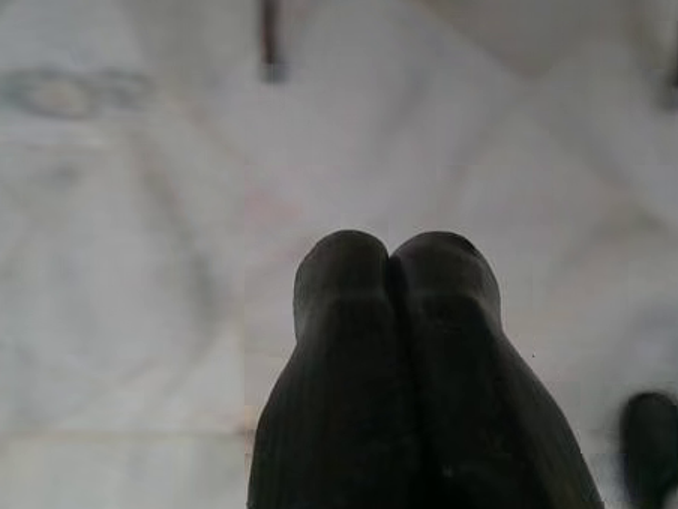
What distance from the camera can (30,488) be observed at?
790mm

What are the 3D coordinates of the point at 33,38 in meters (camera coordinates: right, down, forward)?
(-0.440, -0.312, 0.883)

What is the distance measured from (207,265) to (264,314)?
101mm

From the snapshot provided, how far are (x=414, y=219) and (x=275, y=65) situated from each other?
0.264m

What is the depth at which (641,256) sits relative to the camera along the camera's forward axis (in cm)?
62.3

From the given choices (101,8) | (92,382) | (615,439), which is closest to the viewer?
(615,439)

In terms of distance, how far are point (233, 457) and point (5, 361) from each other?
0.356 meters

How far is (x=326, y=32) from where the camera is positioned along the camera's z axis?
2.579 feet

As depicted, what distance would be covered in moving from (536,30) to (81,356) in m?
0.704

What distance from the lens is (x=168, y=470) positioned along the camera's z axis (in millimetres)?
728

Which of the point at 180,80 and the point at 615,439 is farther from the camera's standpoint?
the point at 180,80

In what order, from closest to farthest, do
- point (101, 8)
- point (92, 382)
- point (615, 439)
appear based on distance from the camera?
point (615, 439)
point (92, 382)
point (101, 8)

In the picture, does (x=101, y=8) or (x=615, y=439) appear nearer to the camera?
(x=615, y=439)

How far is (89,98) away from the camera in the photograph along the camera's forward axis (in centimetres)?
84.5

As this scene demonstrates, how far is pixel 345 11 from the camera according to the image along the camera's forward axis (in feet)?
2.585

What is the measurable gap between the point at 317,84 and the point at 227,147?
0.457 ft

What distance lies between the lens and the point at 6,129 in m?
0.874

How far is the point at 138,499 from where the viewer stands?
73.6 cm

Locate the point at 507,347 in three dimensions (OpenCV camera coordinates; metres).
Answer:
(0.019, 0.010, 0.070)

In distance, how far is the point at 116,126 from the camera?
82.8cm

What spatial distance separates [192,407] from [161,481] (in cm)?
9.3

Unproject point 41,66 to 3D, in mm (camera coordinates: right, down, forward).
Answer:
(-423, -267, 872)

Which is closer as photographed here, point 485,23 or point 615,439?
point 615,439
